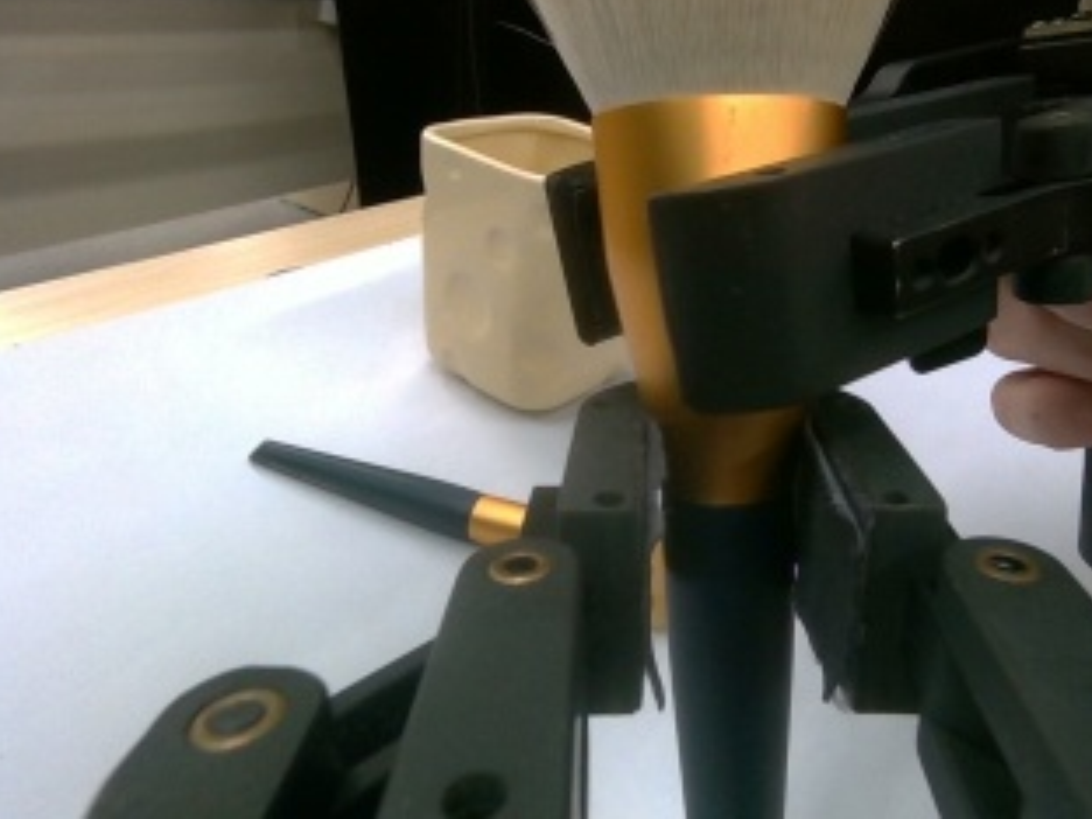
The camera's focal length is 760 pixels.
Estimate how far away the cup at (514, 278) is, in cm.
33.3
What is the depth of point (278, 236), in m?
0.49
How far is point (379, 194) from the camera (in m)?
1.33
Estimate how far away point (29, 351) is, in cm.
32.1
